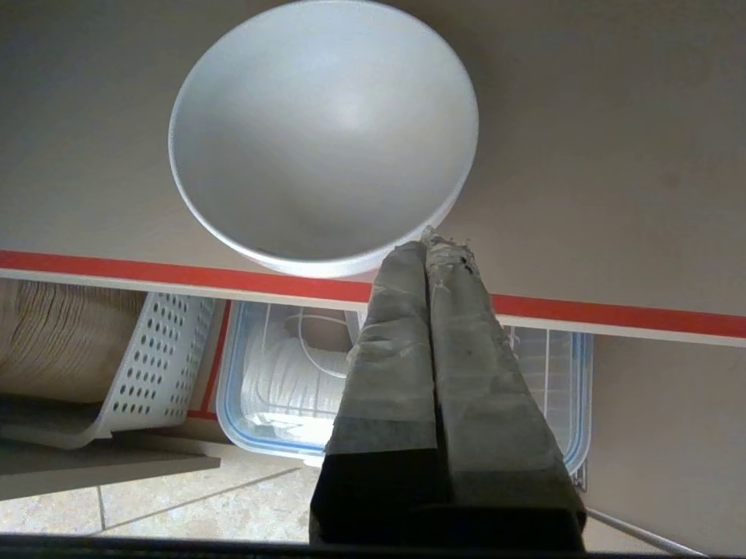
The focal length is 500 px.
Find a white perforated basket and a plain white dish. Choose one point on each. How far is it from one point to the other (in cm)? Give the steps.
White perforated basket: at (148, 401), depth ≈ 51.8 cm
Plain white dish: at (323, 138), depth ≈ 24.3 cm
Difference across the image ≈ 28.9 cm
Depth difference = 51.8 - 24.3 = 27.5 cm
Total distance = sqrt(difference across the image^2 + depth difference^2) = sqrt(28.9^2 + 27.5^2) = 39.9 cm
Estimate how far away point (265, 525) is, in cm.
66.8
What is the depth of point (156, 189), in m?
0.259
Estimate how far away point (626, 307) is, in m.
0.223
